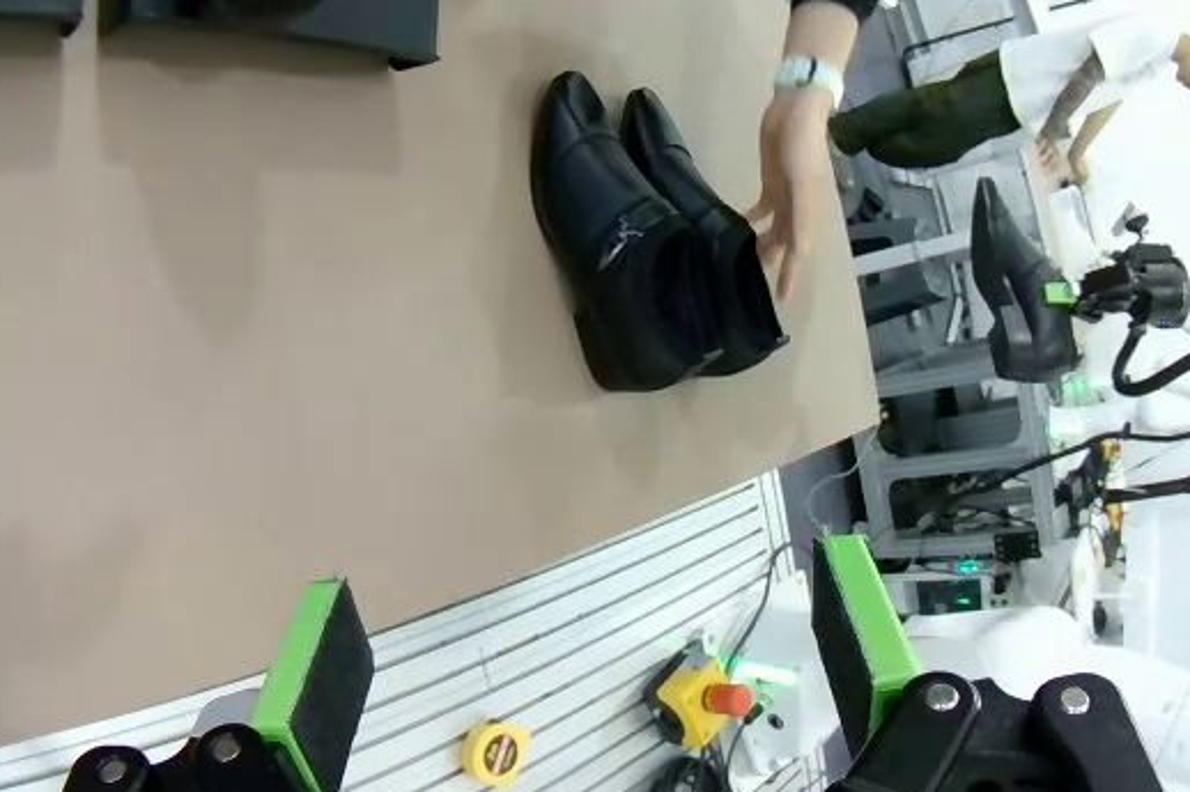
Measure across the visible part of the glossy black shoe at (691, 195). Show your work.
Actual span ≈ 26.7 cm
Edges: (654, 91), (753, 366)
Span in the image = √((753 - 654)² + (366 - 91)²) = 292 px
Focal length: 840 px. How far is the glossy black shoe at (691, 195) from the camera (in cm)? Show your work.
Depth = focal length × actual span / span in the image = 840 × 26.7 / 292 = 76.8 cm
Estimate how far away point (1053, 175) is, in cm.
219.7
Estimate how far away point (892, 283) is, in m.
2.791
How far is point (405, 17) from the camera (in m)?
0.509
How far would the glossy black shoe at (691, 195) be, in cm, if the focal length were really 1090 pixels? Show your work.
Depth = focal length × actual span / span in the image = 1090 × 26.7 / 292 = 99.7 cm
